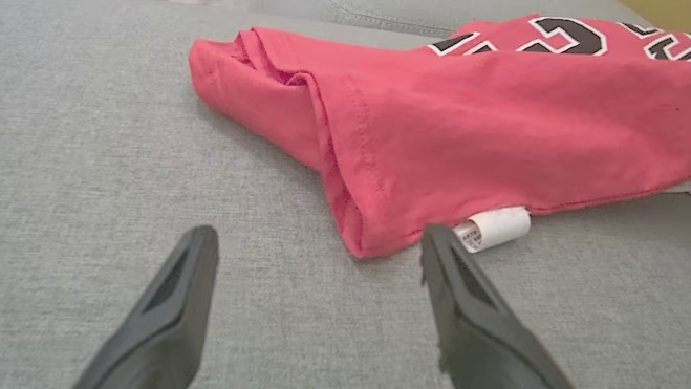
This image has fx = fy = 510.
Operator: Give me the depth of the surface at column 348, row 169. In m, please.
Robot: 0.194
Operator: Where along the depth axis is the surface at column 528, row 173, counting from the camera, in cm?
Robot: 22.3
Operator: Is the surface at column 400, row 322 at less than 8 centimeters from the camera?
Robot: No
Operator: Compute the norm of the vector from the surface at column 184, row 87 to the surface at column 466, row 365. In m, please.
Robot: 0.220
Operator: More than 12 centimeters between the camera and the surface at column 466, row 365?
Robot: No
